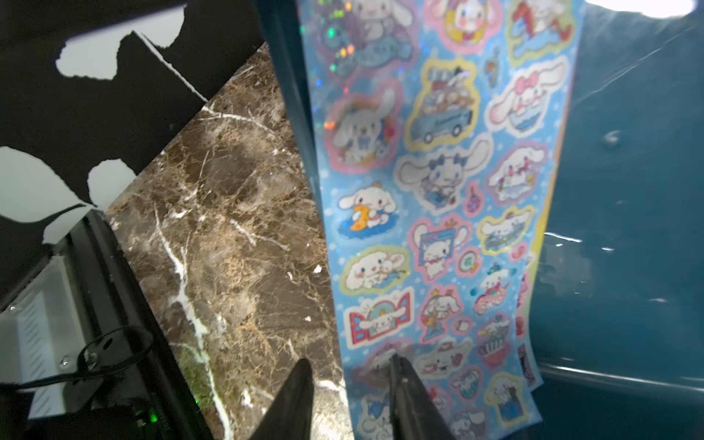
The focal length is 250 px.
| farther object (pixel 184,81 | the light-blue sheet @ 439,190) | pixel 184,81 |
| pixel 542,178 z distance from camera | 8.9 cm |
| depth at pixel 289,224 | 22.8 cm |
